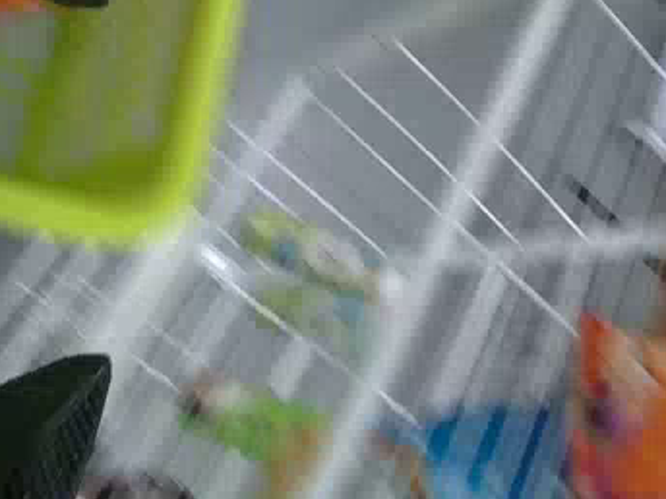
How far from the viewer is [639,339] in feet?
1.10

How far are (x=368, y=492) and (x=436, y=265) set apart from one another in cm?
21.4

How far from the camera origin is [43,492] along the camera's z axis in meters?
0.14

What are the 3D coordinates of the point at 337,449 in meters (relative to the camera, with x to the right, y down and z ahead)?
(0.002, 0.073, 0.289)

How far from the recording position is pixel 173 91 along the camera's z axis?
277mm

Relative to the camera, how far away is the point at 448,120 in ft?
5.40

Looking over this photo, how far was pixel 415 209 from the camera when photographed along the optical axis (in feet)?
5.05

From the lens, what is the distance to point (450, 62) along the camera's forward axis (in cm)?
167.4

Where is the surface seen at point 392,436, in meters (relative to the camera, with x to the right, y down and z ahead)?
(0.038, 0.116, 0.486)

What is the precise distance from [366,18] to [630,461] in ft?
4.46

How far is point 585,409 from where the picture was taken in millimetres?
340

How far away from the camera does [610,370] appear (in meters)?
0.34

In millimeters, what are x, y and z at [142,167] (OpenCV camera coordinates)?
(-68, -30, 280)

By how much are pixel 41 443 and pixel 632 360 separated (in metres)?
0.27

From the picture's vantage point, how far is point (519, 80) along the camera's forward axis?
34.3 cm
